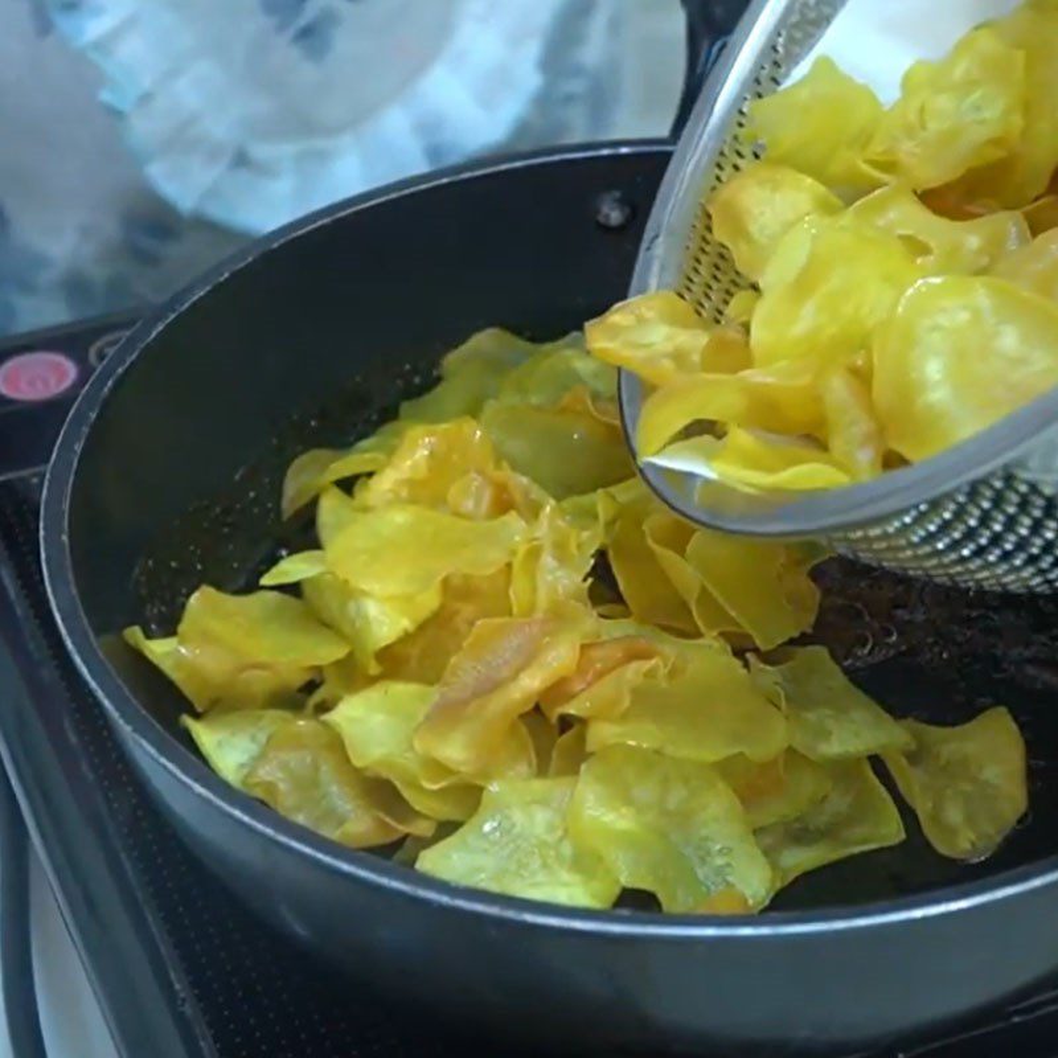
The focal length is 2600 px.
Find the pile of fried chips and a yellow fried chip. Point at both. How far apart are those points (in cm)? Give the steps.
Pile of fried chips: at (557, 668), depth ≈ 57.4 cm
Yellow fried chip: at (241, 648), depth ≈ 60.2 cm
Gap across the image ≈ 7.3 cm
Depth gap = 60.2 − 57.4 = 2.8 cm
Straight-line distance = √(gap across the image² + depth gap²) = √(7.3² + 2.8²) = 7.8 cm
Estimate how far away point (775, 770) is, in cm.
57.2
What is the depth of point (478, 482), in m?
0.62
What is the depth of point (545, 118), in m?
0.76
